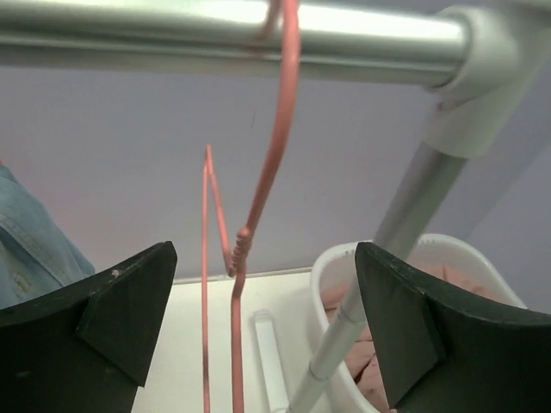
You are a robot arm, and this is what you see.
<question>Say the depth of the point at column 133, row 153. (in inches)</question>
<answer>16.7 inches</answer>
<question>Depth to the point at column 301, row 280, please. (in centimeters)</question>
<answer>66.4 centimeters</answer>
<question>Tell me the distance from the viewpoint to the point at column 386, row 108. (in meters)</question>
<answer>0.462 meters</answer>
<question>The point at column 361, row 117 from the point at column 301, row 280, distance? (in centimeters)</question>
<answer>34.0 centimeters</answer>
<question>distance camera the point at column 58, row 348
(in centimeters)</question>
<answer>7.2 centimeters</answer>
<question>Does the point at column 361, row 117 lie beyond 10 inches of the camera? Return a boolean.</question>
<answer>true</answer>
